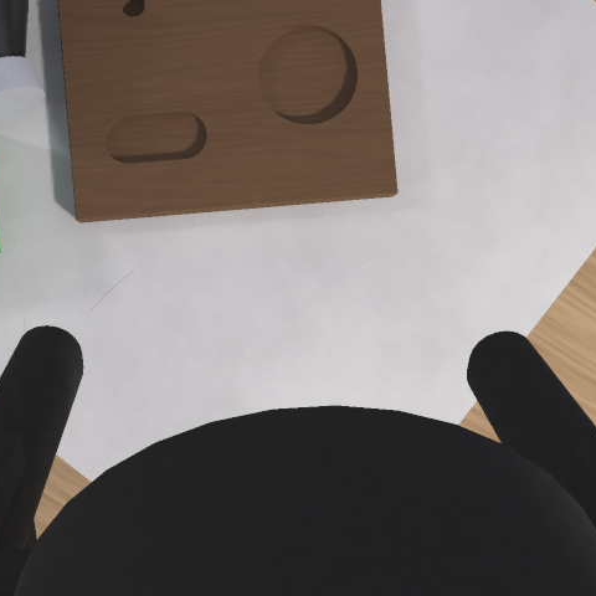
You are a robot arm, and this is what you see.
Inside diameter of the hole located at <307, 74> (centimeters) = 4.4
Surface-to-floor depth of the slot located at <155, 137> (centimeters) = 0.4
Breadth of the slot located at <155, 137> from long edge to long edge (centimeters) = 2.1
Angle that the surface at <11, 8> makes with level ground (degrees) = 62
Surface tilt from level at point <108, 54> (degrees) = 0
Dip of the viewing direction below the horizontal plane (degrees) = 83
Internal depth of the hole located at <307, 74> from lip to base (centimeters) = 0.5
